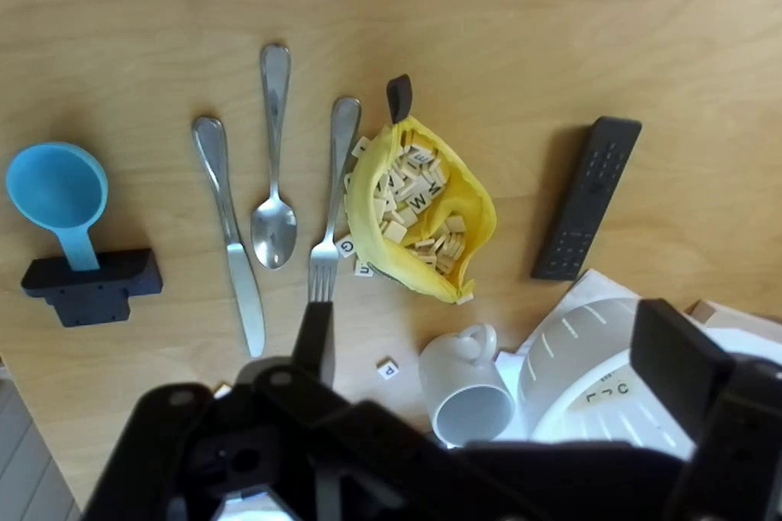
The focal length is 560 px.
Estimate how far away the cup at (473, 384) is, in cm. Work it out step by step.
Actual size ≈ 7.8 cm
Edges: (424, 397), (501, 377)
Apparent size = √((501 − 424)² + (397 − 377)²) = 80 px
Distance = focal length × actual size / apparent size = 560 × 7.8 / 80 = 54.6 cm
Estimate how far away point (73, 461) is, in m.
0.605
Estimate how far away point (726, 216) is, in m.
0.601
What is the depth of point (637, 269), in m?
0.617
